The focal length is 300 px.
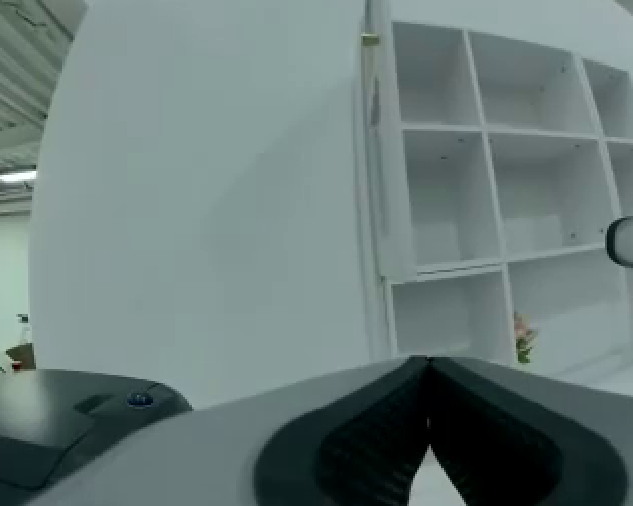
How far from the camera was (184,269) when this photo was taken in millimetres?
907

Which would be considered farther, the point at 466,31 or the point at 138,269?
the point at 138,269

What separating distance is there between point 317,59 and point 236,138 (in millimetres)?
371

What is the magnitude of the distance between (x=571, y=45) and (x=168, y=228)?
1.758m

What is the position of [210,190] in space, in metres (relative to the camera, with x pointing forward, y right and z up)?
(0.913, -0.315, 0.176)

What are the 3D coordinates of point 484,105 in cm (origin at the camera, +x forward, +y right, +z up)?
(85.7, 55.7, 51.3)

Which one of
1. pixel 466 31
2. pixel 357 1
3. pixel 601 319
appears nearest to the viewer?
pixel 466 31

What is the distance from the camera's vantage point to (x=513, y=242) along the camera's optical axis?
0.824 meters

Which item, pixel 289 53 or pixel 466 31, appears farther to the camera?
pixel 289 53

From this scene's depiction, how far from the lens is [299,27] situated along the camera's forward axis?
928 mm

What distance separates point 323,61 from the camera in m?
0.911

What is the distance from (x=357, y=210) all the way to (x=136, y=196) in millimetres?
684

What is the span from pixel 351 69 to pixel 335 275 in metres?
0.667

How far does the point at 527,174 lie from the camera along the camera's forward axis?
0.826 m

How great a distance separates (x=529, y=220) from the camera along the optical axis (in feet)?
2.695

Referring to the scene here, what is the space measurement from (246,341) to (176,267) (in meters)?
0.290

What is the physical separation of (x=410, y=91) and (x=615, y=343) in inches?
48.31

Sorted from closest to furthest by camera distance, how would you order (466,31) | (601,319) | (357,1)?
(466,31), (601,319), (357,1)

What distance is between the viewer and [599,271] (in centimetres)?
79.8

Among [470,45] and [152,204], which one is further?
[152,204]

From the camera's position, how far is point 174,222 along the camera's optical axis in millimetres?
918

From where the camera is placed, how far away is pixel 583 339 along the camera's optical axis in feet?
2.598

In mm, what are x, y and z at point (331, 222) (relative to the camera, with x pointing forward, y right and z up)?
(879, 41, 86)
